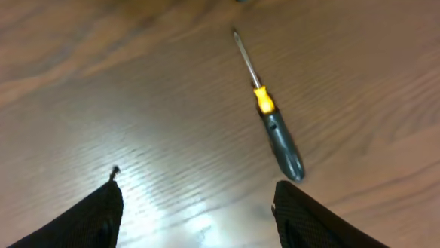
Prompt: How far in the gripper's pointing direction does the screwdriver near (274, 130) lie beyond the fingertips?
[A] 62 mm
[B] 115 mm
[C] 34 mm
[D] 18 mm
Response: B

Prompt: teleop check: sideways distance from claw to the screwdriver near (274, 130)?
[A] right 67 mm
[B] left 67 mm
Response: A

